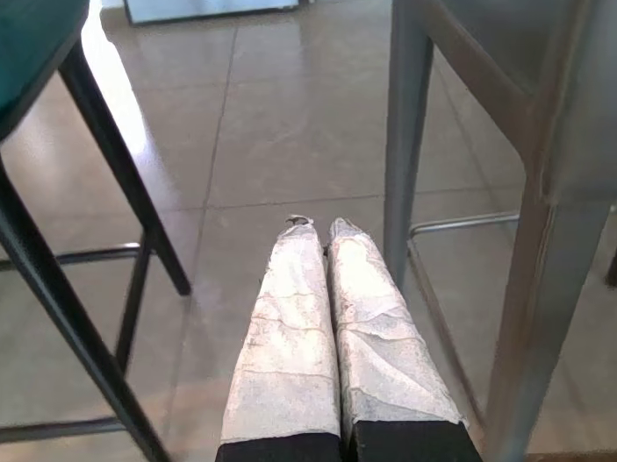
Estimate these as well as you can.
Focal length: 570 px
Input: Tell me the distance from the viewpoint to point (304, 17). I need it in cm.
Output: About 205.5 cm
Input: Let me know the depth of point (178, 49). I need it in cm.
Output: About 194.7 cm
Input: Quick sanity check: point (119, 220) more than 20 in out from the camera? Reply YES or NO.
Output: YES
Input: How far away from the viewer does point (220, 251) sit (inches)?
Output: About 44.9 in
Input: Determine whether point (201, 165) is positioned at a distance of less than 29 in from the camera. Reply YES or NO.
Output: NO
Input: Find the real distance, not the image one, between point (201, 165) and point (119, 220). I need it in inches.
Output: About 10.2 in
